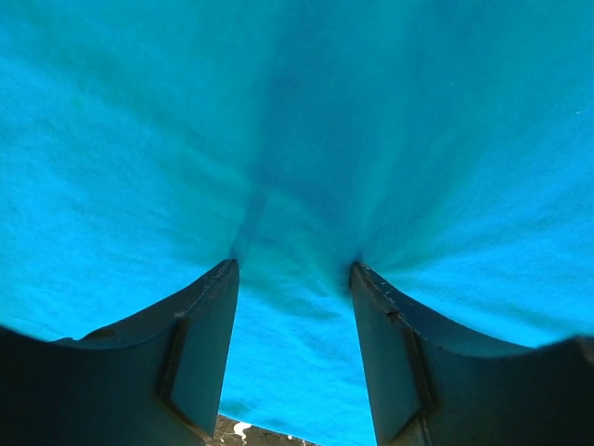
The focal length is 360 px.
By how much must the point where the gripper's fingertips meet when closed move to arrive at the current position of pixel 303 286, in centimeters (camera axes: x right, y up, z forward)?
(0.4, -0.6, 0.6)

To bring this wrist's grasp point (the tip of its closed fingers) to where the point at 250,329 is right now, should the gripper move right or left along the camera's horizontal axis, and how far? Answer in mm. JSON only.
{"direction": "left", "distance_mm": 21}

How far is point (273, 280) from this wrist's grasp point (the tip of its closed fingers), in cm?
1.1

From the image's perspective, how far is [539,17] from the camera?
0.097 meters

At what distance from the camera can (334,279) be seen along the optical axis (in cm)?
15.1

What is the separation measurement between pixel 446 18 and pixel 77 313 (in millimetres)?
197

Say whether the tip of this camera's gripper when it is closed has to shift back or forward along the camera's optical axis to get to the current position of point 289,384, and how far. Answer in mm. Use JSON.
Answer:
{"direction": "forward", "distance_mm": 43}

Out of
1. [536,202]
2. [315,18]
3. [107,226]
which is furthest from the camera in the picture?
[107,226]

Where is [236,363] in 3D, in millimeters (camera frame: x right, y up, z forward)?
(-32, -71, 187)

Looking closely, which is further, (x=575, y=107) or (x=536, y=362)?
(x=575, y=107)

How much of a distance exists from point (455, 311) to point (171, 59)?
0.146 m

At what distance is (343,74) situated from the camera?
0.109 metres

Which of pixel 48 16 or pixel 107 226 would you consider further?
pixel 107 226

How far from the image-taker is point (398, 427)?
8.3 cm

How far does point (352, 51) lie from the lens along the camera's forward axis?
0.106 meters

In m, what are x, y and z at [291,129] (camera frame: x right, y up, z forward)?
(-0.002, 0.032, 0.120)

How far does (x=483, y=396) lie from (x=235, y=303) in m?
0.115

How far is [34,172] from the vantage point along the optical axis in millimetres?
137

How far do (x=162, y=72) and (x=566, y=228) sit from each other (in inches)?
5.86

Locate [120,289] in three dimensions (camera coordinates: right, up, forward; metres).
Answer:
(-0.082, -0.029, 0.166)

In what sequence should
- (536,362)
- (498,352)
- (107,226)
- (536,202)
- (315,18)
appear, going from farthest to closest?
(107,226), (536,202), (315,18), (498,352), (536,362)

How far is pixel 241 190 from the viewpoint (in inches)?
5.24

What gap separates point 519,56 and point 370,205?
2.47 inches

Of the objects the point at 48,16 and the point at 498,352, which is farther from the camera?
the point at 48,16

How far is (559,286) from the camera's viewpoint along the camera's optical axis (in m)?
0.143

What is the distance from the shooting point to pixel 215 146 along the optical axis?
12.5 cm

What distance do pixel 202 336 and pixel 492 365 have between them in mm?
74
